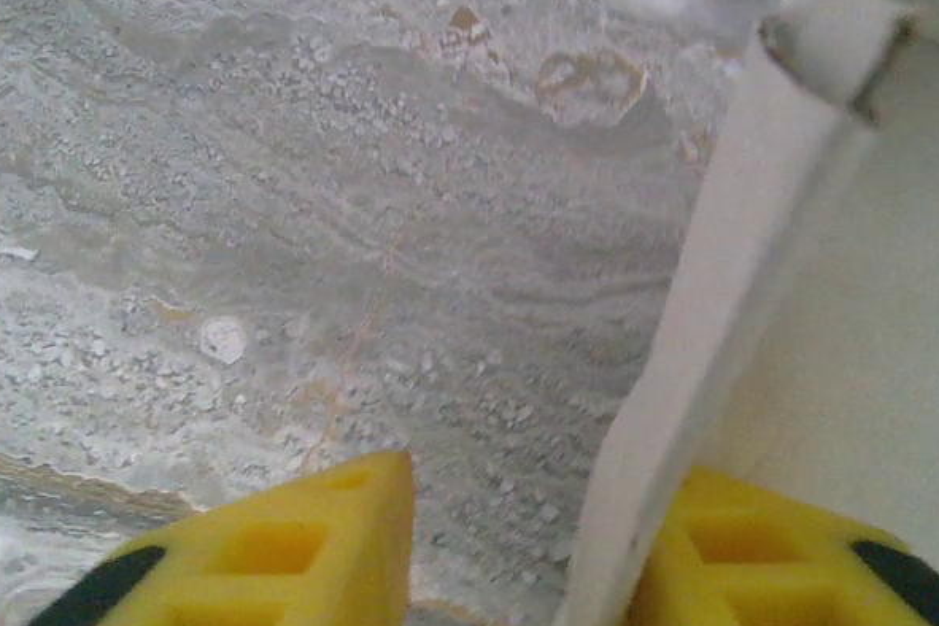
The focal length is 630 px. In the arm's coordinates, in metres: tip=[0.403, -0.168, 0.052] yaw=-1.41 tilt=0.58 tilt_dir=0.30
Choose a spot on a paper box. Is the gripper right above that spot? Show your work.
Paper box: at (868, 345)
Going straight down, the gripper lands at: (518, 445)
Offset right in the picture: about 0.062 m
Offset up in the picture: about 0.020 m
Picture right, in the arm's axes = (cos(yaw), sin(yaw)) = (cos(-1.41), sin(-1.41)) = (0.160, -0.987)
Picture up, in the arm's axes = (-sin(yaw), cos(yaw)) = (0.987, 0.160)
Move = offset right * picture right + offset up * picture up = 0.062 * (0.160, -0.987) + 0.020 * (0.987, 0.160) = (0.030, -0.058) m
New position = tip + move = (0.403, -0.168) + (0.030, -0.058) = (0.433, -0.226) m
Distance to move = sqrt(0.030^2 + (-0.058)^2) = 0.065 m
Lined up (within 0.02 m)? 0.065 >= 0.02, so no
